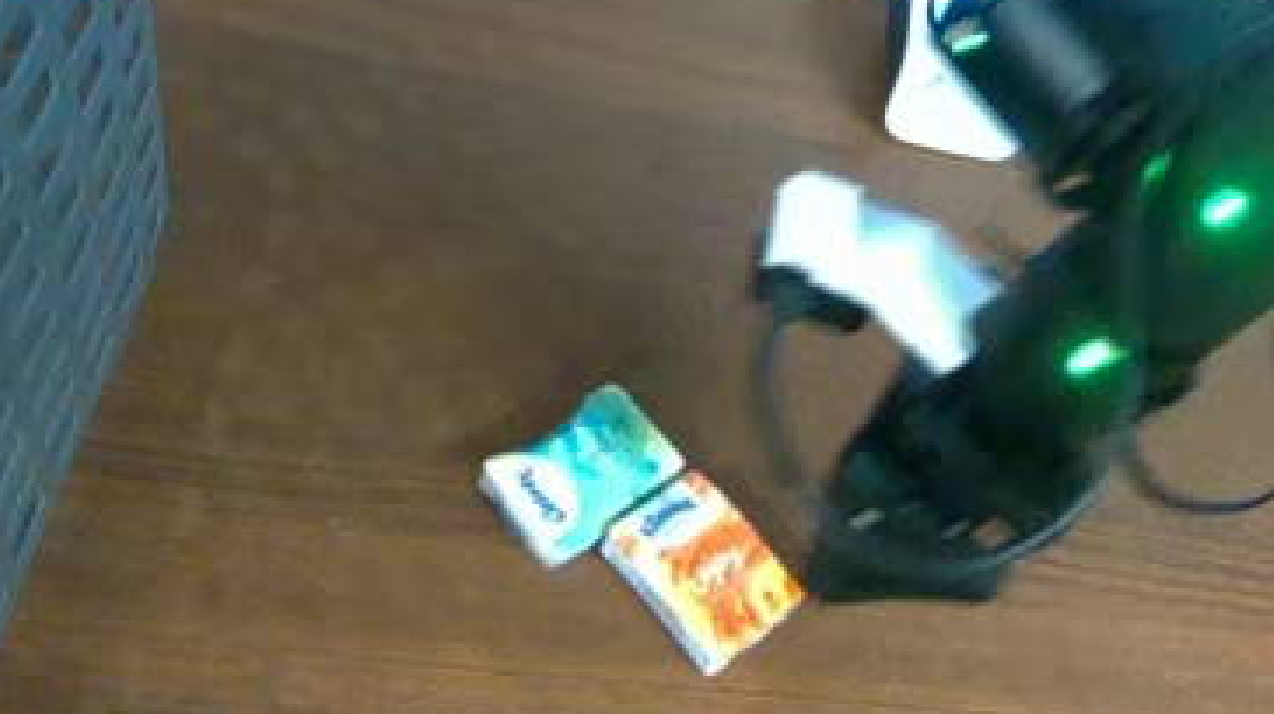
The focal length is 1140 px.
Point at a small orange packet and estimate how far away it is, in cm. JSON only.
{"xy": [684, 547], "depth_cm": 48.4}
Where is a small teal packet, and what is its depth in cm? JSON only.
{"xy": [558, 484], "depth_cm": 48.4}
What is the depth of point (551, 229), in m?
0.59
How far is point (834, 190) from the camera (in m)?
0.37
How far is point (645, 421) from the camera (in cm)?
51.0
